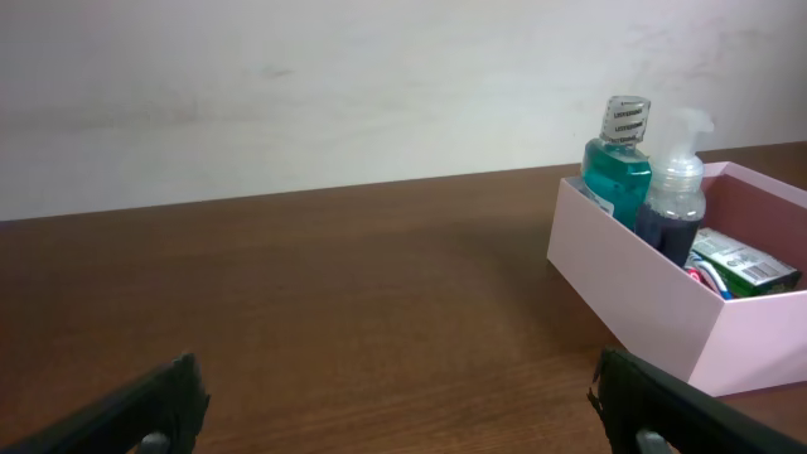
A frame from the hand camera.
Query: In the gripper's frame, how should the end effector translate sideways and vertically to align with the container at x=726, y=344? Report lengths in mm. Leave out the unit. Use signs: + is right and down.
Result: 203, 106
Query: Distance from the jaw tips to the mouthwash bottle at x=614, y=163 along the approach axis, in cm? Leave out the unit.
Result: 25.1
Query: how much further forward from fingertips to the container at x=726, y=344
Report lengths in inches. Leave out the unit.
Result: 5.0
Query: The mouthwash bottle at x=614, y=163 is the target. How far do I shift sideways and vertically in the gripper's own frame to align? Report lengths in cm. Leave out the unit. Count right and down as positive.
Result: 17.1, 2.7
